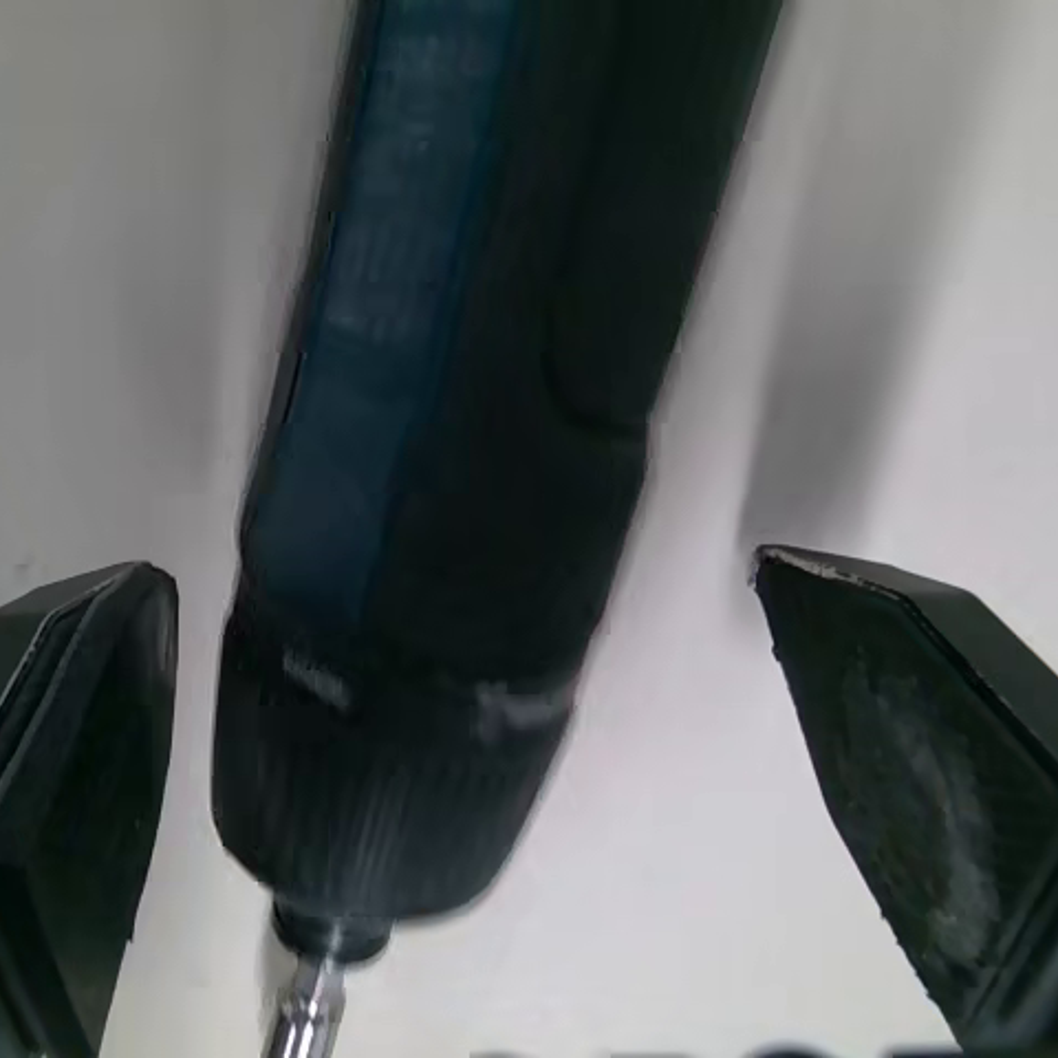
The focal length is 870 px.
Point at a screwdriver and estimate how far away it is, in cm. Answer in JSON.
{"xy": [527, 336], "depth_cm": 7.1}
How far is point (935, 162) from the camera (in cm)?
9.0
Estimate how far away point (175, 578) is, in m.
0.103
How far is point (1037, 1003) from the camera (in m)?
0.062
